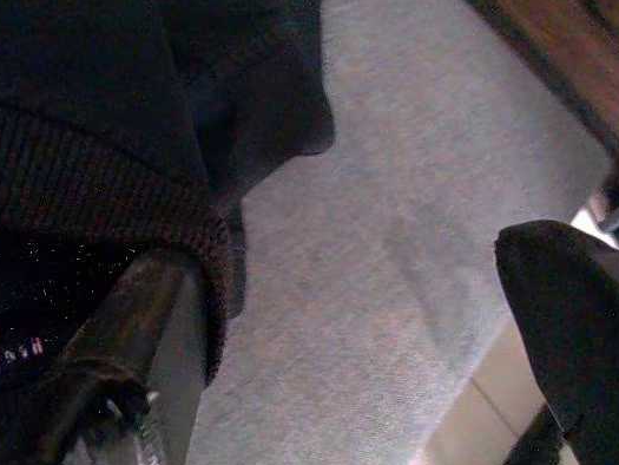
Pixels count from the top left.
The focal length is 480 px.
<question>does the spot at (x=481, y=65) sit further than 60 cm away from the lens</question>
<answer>Nope.</answer>
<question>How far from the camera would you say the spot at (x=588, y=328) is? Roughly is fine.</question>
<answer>8 cm.</answer>
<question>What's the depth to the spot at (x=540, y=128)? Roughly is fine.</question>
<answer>26 cm.</answer>
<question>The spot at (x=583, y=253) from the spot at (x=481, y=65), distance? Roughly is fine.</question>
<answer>19 cm.</answer>
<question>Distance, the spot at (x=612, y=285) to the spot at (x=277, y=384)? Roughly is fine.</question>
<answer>12 cm.</answer>
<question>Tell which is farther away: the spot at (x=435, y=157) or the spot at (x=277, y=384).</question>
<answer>The spot at (x=435, y=157).</answer>
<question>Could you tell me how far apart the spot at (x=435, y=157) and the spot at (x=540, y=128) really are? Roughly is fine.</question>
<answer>8 cm.</answer>
